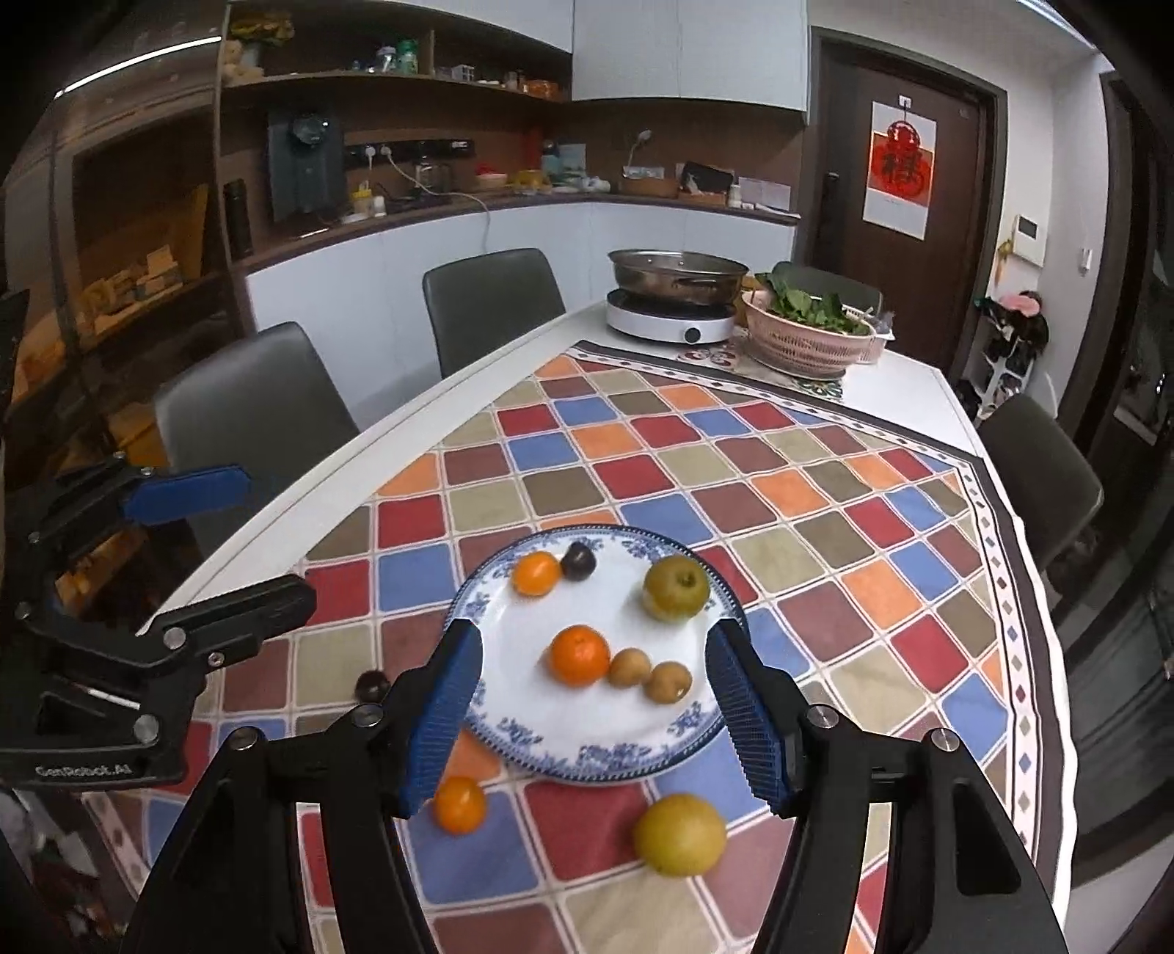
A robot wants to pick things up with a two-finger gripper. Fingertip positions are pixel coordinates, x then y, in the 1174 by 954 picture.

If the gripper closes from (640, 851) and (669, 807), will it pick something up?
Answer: No

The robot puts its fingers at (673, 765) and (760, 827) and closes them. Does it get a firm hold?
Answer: No

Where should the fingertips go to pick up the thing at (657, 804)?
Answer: [[640, 793], [713, 885]]

